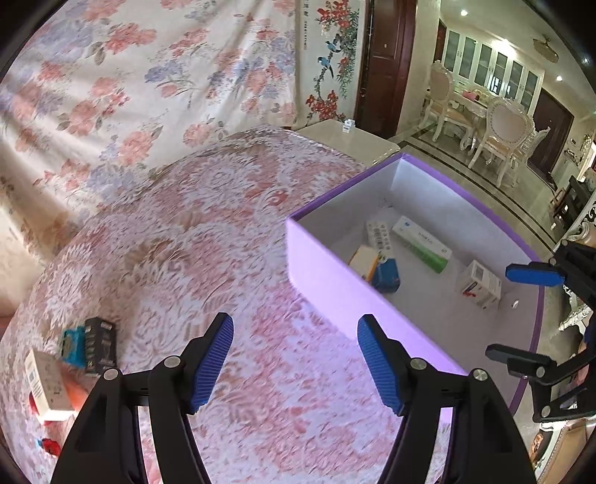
Between point x=232, y=188 and point x=451, y=153, the greater distance from the camera belongs to point x=451, y=153.
Point x=238, y=172 has a depth from the camera of 449 millimeters.
The segment joining point x=409, y=118 and point x=191, y=264 has a length of 2907 millimeters.
The distance between the lens and point x=158, y=84 is 441 millimeters.
Point x=191, y=264 sits 317 millimeters from the camera.
